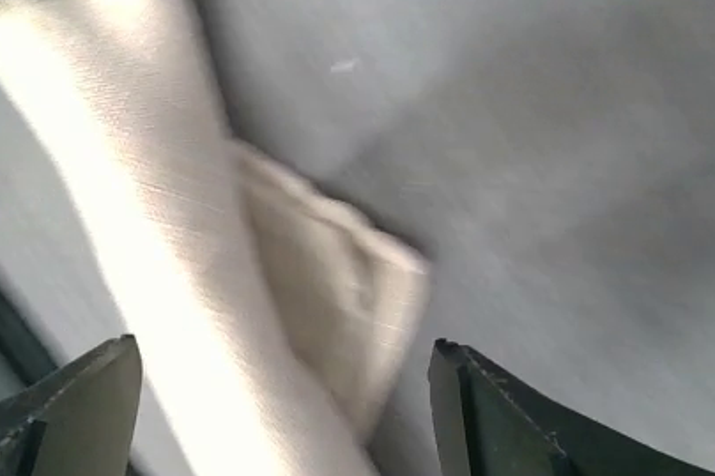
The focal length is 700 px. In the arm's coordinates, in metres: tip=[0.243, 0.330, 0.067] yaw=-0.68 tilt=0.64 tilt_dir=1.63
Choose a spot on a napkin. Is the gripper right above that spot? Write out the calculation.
Napkin: at (172, 259)
Spot straight below the gripper: (369, 274)
Gap right in the image ≈ -0.043 m
Gap up in the image ≈ 0.007 m
Image right, in the arm's axes = (cos(yaw), sin(yaw)) = (cos(-0.68), sin(-0.68)) = (0.778, -0.629)
Image up, in the arm's axes = (-sin(yaw), cos(yaw)) = (0.629, 0.778)
Move = gap right × image right + gap up × image up = -0.043 × (0.778, -0.629) + 0.007 × (0.629, 0.778) = (-0.029, 0.032) m
Target = tip + move = (0.243, 0.330) + (-0.029, 0.032) = (0.214, 0.362) m
Length of the move = √((-0.029)² + 0.032²) = 0.043 m
Lined up (within 0.02 m)? 0.043 ≥ 0.02, so no
